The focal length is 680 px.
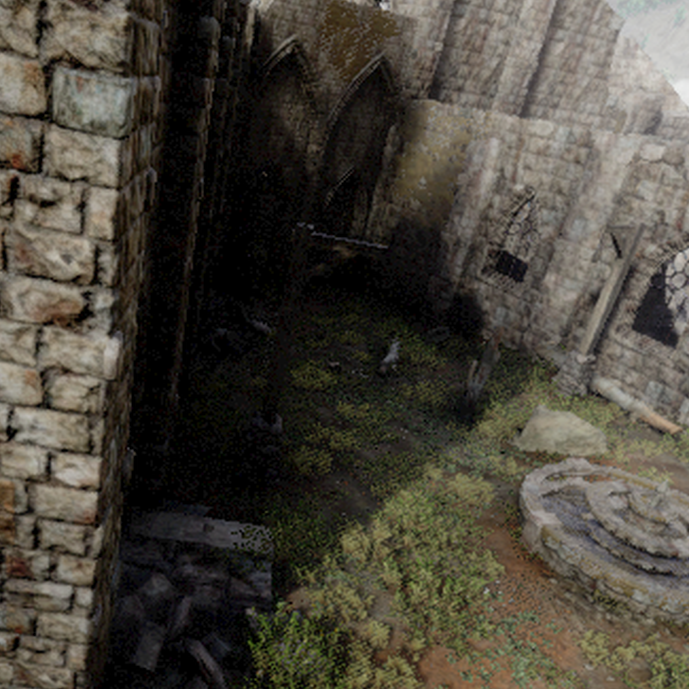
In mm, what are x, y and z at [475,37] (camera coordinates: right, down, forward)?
(4745, -11560, 28631)

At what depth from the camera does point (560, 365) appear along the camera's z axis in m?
21.7

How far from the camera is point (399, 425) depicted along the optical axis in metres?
16.3

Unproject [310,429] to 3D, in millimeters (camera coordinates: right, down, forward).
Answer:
(-828, 1971, 15265)

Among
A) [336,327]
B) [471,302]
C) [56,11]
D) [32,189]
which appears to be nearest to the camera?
[56,11]

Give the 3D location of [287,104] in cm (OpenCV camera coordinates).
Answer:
(-214, -805, 2429)

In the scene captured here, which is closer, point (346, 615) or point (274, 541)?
point (346, 615)

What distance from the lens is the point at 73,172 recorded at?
4.23 metres

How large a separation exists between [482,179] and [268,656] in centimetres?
1959

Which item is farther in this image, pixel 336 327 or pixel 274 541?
pixel 336 327

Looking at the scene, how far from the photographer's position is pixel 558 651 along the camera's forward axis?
31.9ft

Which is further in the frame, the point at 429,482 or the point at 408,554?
the point at 429,482

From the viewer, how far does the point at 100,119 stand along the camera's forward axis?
4.11 meters

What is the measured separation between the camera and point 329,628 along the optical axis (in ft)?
30.2

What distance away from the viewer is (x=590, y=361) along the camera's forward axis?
19.8 m

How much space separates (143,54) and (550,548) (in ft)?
33.3

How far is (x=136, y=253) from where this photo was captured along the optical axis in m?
5.34

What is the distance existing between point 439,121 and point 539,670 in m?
21.1

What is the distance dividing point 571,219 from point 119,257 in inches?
757

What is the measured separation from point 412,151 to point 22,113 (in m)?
24.4

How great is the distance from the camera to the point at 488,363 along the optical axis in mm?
16706

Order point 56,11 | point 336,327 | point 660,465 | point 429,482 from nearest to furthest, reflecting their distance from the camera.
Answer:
point 56,11 < point 429,482 < point 660,465 < point 336,327

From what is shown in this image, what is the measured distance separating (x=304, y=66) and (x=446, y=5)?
6426mm
